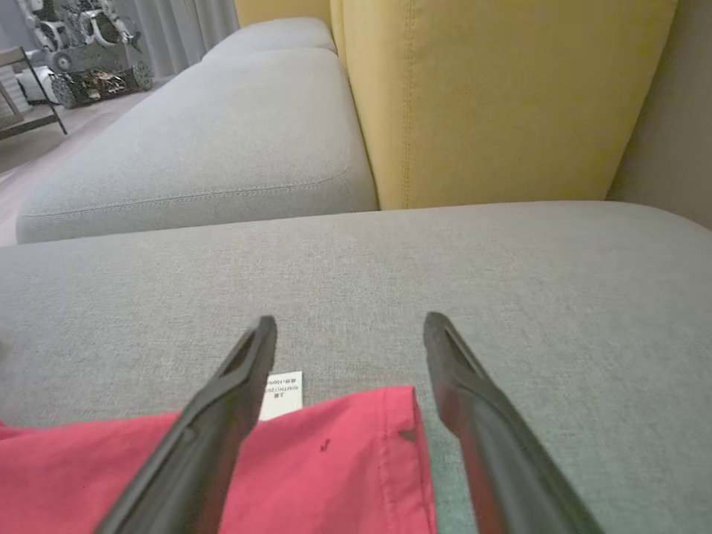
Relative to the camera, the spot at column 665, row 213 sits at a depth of 367 mm.
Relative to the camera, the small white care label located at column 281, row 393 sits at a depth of 190 mm.
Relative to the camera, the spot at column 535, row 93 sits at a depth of 412 mm.
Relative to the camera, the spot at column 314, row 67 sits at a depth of 1046 mm.
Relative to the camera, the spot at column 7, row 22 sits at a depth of 2790 mm.
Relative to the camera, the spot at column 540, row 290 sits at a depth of 253 mm.
